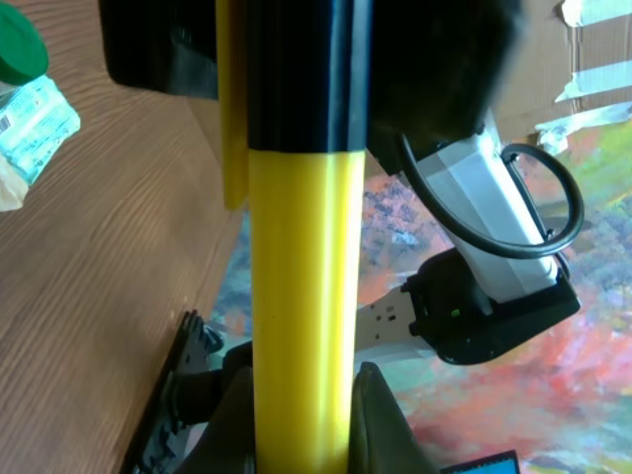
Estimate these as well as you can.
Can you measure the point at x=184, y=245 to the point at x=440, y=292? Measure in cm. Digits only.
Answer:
45.9
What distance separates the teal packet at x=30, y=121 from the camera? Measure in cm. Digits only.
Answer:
42.4
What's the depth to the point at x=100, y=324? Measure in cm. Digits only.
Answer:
47.8
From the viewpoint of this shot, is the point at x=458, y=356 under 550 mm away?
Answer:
yes
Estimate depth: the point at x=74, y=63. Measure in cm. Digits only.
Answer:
55.1
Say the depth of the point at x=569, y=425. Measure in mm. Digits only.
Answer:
1423
